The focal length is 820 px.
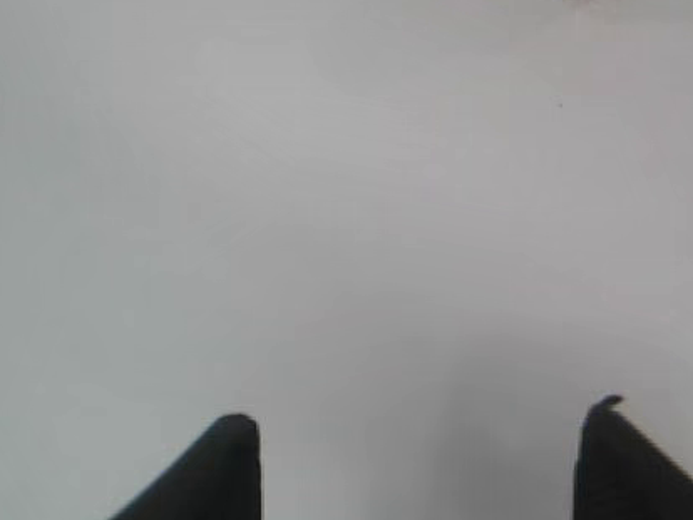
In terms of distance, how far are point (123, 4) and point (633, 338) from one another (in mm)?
244

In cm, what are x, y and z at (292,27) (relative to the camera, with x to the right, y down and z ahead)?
(-2.1, -9.2, 32.8)

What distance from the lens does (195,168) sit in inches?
13.18

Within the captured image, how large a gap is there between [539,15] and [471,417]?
0.541ft

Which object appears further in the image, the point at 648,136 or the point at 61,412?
the point at 61,412

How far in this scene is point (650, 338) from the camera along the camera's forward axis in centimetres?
33.2

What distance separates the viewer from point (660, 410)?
1.097 ft

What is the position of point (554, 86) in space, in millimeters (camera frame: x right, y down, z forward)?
(83, -70, 324)

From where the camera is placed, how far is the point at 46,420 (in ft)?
1.14

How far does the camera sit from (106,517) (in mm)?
351

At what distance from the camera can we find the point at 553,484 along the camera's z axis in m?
0.34

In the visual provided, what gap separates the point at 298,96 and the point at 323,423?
13.4 cm

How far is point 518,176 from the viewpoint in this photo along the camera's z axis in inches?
12.93

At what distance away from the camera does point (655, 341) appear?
0.33 metres

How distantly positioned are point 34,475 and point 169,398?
0.06 m

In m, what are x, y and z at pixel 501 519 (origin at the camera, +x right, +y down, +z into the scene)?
(0.065, 0.108, 0.342)

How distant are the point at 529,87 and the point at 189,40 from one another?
0.14 meters

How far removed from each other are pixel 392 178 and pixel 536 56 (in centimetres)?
7.5

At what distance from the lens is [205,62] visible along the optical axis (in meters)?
0.33
